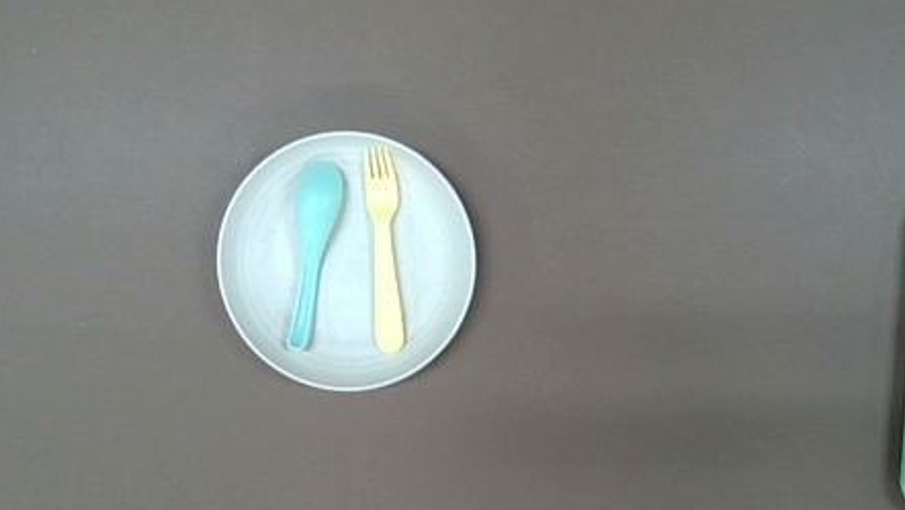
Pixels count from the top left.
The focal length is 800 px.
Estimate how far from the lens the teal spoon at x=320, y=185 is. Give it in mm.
Somewhere near 610 millimeters.
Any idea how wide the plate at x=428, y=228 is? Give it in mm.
About 198 millimeters.
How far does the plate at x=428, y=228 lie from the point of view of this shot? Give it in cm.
61.9 centimeters from the camera.
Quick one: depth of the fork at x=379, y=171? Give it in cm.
It's about 61.3 centimeters away.
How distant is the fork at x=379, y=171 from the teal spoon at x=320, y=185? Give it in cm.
Just about 4.7 centimeters.
